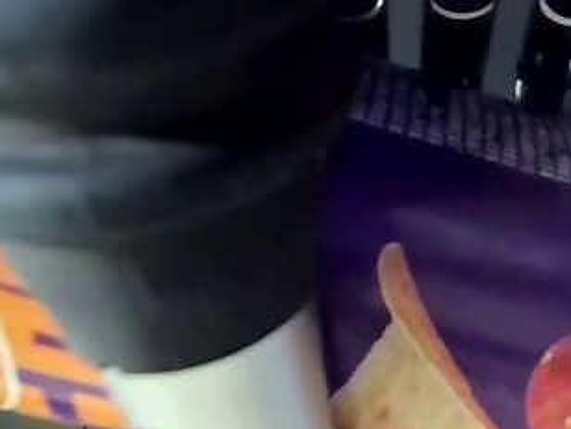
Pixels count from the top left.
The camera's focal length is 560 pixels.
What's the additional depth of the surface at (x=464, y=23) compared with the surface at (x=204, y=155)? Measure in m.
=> 0.066 meters
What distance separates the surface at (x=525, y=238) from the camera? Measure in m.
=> 0.080 meters
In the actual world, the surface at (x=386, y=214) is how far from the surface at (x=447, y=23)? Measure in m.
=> 0.063 meters
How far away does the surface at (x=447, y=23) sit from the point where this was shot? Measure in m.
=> 0.122 meters
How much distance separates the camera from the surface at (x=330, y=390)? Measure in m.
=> 0.085 meters
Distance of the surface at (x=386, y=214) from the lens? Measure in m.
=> 0.081 meters
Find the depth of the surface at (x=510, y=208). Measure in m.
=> 0.081 meters
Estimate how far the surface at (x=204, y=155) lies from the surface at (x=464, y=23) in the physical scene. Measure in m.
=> 0.089 meters
